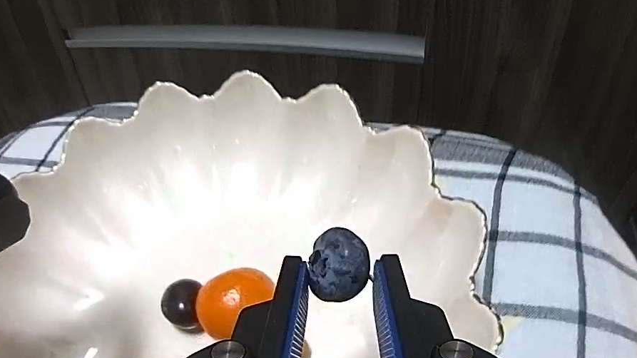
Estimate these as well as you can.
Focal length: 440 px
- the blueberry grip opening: 0.7 inches
